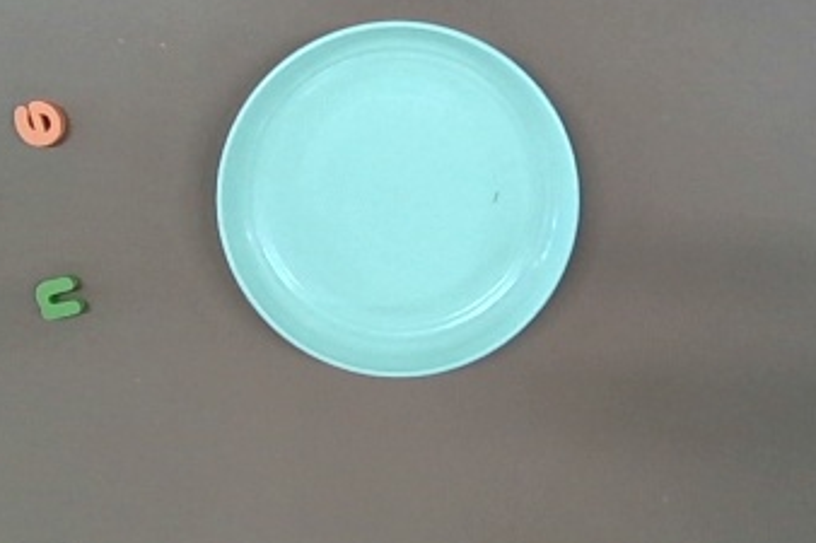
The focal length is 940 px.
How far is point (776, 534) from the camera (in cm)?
58.5
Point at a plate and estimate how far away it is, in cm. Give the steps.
Location: (397, 177)
Opposite edges: (218, 199), (578, 199)
Size in the image = 578 - 218 = 360 px
Actual size: about 19.8 cm
Depth = focal length * actual size / size in the image = 940 * 19.8 / 360 = 51.7 cm
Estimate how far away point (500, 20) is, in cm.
51.6
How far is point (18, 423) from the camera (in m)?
0.572
